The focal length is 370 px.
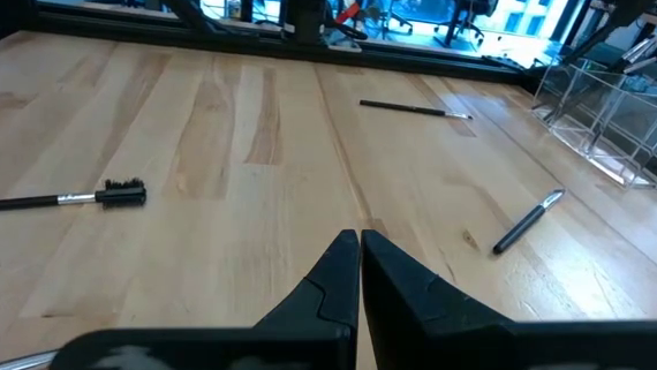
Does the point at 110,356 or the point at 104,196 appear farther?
the point at 104,196

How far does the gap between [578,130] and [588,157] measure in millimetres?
46

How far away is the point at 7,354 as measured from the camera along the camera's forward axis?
156 millimetres

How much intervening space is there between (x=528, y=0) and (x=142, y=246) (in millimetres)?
5260

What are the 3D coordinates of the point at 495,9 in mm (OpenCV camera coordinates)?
(1949, -2050, 4349)

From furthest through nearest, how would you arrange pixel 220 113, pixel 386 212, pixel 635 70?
pixel 635 70 > pixel 220 113 > pixel 386 212

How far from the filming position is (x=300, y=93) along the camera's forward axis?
438mm

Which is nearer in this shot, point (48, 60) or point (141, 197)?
point (141, 197)

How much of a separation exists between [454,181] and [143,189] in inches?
9.76

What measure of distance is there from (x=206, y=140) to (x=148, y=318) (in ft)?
0.581

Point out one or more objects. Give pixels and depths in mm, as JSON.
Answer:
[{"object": "silver-tipped pen", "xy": [529, 221], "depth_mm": 289}, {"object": "spoolie brush", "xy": [100, 194], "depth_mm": 238}]

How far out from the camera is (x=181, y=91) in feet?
1.289

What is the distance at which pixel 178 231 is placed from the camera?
0.230 metres

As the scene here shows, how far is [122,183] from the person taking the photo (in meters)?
0.249

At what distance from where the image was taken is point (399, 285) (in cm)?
7.2

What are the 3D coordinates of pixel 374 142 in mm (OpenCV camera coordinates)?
(44, -42, 367)

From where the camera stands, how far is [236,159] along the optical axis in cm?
30.4

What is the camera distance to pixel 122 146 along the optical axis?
29.4cm
